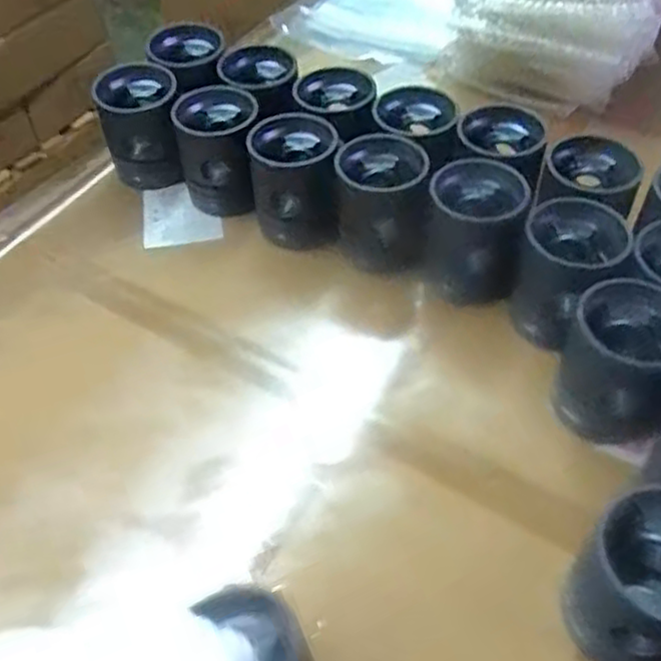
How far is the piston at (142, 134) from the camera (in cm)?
82.7
